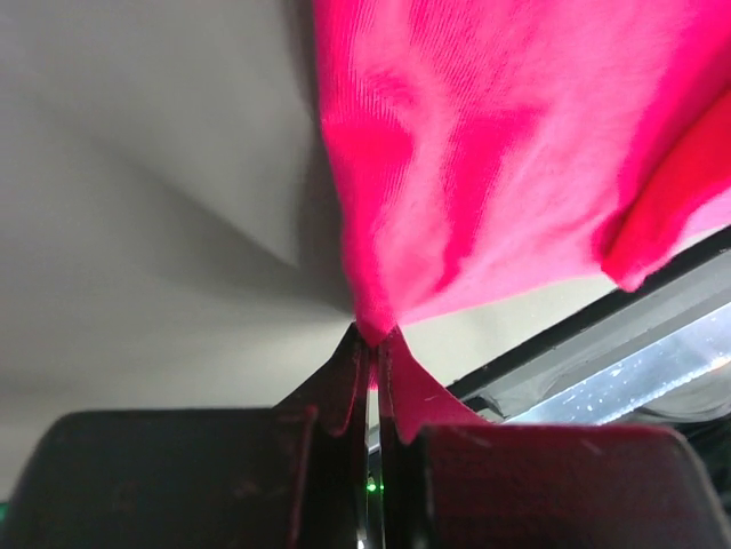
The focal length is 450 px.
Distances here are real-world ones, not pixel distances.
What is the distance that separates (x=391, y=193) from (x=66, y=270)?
7.4cm

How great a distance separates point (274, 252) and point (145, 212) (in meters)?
0.03

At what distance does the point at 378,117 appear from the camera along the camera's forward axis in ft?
0.30

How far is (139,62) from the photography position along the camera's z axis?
0.07 m

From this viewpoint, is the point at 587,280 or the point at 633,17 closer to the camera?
the point at 633,17

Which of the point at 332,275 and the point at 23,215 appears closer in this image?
the point at 23,215

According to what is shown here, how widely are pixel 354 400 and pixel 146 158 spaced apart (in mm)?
59

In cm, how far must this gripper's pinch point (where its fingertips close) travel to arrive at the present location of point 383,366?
4.6

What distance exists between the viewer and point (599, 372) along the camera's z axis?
0.37 metres

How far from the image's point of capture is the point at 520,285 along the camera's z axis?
0.581 feet

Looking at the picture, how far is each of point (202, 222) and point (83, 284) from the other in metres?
0.03

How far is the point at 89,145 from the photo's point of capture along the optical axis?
0.251 feet

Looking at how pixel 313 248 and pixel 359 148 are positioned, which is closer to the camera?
pixel 359 148

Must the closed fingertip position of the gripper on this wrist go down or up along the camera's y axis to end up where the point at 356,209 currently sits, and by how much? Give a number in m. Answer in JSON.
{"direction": "up", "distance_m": 0.035}

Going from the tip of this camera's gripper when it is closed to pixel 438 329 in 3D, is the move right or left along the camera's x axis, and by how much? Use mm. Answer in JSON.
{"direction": "right", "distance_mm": 28}

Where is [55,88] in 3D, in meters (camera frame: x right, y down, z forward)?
(-0.049, -0.029, 0.068)

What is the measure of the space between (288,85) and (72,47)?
0.03 m

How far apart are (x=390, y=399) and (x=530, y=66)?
3.07 inches

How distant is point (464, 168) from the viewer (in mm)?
116

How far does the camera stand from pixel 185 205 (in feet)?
0.31

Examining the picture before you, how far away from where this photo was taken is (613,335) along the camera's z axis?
0.31m

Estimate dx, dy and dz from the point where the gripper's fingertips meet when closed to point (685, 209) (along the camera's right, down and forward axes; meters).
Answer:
(0.107, -0.042, 0.003)

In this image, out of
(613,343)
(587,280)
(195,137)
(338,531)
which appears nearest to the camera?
(338,531)

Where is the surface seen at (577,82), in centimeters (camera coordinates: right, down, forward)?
(5.1, -4.7, 10.9)

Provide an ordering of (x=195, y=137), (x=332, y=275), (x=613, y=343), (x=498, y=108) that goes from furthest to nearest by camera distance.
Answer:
1. (x=613, y=343)
2. (x=332, y=275)
3. (x=498, y=108)
4. (x=195, y=137)

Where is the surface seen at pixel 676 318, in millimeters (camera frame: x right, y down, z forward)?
(232, 33, 335)

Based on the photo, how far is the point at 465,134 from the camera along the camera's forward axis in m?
0.11
